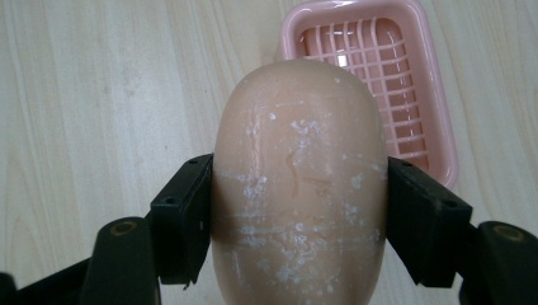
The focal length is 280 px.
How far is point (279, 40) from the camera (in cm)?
15.7
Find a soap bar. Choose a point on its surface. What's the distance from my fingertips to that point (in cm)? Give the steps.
Where the fingertips would meet: at (290, 168), depth ≈ 11.2 cm
Soap bar: at (300, 187), depth ≈ 6.9 cm
Forward = object depth - fingertip depth = 6.9 - 11.2 = -4.3 cm
Right of the fingertips ≈ -0.1 cm
Down from the fingertips ≈ 0.2 cm
Total distance = √(forward² + right² + down²) = √((-4.3)² + (-0.1)² + 0.2²) = 4.3 cm
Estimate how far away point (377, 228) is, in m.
0.08
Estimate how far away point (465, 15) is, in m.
0.19
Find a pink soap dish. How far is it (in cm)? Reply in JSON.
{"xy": [363, 34], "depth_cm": 16.7}
